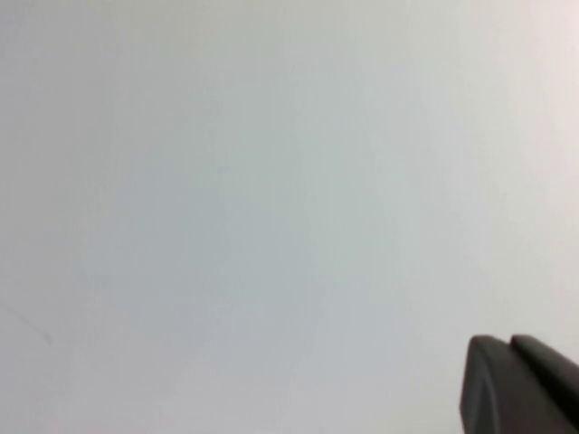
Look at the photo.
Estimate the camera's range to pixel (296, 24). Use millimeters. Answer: 558 millimeters
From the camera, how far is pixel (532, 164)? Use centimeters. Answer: 61.9 centimeters
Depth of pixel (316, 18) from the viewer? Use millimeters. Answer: 560 millimeters
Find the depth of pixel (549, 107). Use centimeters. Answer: 61.1 centimeters
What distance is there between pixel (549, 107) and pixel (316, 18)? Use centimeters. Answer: 27.9 centimeters
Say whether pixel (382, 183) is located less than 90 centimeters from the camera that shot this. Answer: yes
